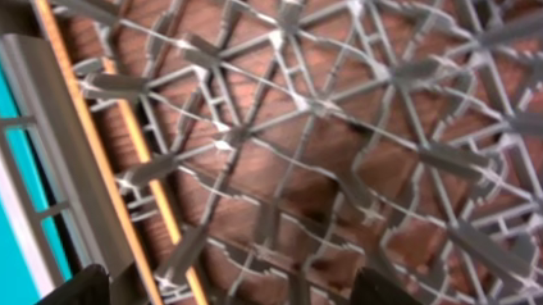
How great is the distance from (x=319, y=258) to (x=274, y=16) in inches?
6.49

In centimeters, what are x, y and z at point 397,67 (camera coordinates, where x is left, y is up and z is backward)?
(-7.7, 5.2, -26.2)

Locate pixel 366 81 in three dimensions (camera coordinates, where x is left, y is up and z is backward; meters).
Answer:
(-0.060, 0.045, -0.269)

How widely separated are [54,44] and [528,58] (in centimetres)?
29.6

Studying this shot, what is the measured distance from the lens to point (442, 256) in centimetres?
27.6

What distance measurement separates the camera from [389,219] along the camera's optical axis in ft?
0.90

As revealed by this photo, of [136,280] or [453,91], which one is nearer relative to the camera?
[453,91]

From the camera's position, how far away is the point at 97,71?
26.9 centimetres

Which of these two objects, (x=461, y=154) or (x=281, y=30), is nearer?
(x=461, y=154)

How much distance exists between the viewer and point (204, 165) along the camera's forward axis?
28.4 centimetres

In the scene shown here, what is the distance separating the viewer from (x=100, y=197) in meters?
0.26

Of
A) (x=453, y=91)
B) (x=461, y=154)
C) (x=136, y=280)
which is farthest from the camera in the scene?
(x=136, y=280)

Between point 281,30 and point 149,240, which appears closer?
point 281,30

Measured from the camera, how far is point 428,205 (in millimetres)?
277

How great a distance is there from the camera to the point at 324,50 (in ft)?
0.88

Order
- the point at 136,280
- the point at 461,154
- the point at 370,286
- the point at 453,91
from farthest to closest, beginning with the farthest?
1. the point at 136,280
2. the point at 453,91
3. the point at 461,154
4. the point at 370,286

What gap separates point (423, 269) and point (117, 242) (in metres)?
0.20

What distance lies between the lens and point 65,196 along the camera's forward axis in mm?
233

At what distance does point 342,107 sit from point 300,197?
67 millimetres

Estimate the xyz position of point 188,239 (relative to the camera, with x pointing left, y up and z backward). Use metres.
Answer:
(0.051, -0.053, -0.255)

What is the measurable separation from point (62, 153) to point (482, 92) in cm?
25.9

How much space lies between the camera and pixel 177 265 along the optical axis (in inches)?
8.74

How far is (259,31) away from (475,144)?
0.15m
